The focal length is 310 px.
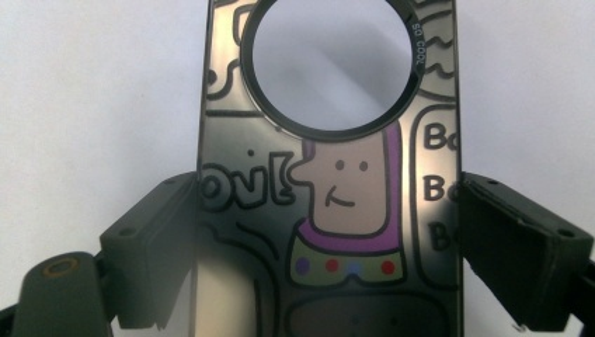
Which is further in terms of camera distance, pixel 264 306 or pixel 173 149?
pixel 173 149

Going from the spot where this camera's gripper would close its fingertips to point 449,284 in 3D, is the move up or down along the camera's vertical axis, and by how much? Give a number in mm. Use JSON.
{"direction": "down", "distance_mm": 22}

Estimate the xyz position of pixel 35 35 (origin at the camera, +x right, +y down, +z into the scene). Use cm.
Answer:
(-11.6, -5.9, 13.5)

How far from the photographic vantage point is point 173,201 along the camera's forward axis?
71mm

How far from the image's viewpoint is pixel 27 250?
12.0 cm

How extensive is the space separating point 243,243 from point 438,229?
0.162 feet

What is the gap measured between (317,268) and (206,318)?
32mm

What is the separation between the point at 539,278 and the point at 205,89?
0.290ft

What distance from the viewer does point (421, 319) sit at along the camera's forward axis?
0.240 ft

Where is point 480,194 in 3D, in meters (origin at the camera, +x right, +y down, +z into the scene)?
(0.046, 0.007, 0.075)

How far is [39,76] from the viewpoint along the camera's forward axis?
132 millimetres

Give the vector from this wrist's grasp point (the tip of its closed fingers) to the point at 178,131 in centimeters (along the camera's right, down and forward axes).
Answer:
(-5.8, -2.2, 1.4)

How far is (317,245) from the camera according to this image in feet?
0.250

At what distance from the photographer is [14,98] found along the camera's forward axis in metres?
0.130

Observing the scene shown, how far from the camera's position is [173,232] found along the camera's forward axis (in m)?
0.069

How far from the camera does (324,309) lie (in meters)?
0.075

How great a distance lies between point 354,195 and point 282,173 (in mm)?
19

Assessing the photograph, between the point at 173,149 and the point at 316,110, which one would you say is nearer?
the point at 316,110

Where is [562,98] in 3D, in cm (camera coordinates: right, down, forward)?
(11.0, -2.9, 12.5)

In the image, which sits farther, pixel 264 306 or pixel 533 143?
pixel 533 143

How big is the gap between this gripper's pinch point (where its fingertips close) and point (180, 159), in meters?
0.059

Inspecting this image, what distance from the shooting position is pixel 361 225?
0.251 feet

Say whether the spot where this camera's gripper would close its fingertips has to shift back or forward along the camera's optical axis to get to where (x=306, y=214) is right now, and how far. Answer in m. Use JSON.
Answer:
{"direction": "back", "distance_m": 0.035}

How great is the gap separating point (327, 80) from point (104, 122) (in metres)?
0.100

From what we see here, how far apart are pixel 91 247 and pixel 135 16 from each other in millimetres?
101
